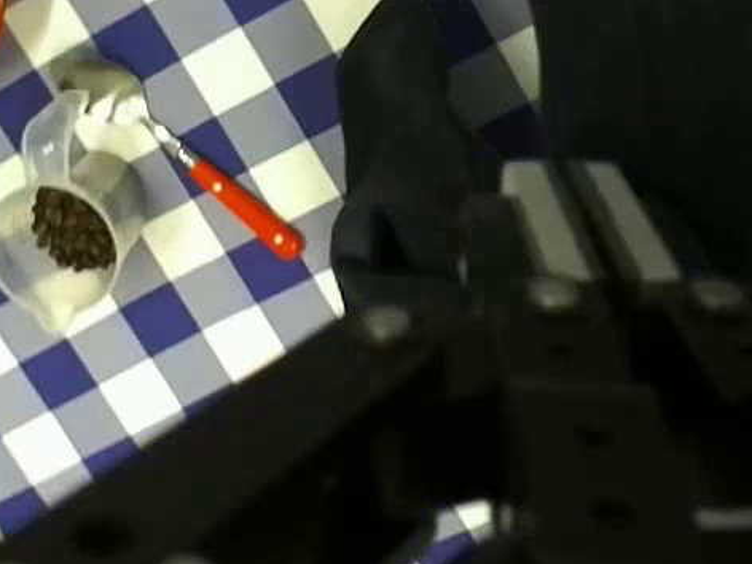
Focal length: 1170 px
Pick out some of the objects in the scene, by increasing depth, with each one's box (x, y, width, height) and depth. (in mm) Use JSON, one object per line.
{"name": "spoon with red handle", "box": [56, 53, 248, 207], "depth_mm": 729}
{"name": "coffee beans", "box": [32, 186, 84, 85], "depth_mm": 739}

